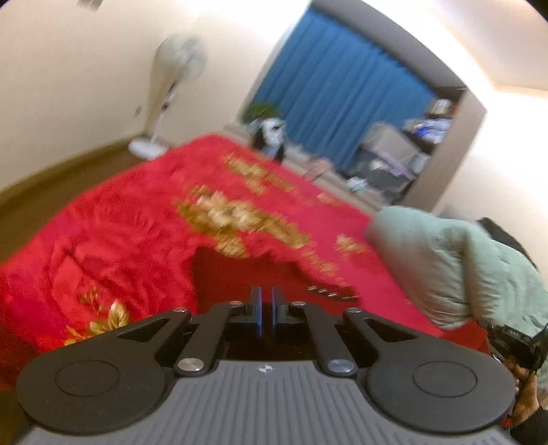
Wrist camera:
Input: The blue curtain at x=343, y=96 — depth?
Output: 248.9cm.
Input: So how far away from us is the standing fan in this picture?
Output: 176.7cm.
